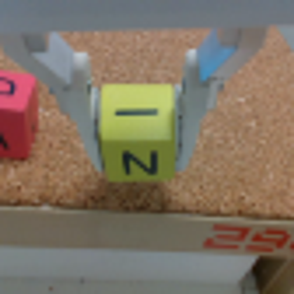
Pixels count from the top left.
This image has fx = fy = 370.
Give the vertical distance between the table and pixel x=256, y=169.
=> It's 0.0 cm up.
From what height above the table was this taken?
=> It's 16.3 cm up.
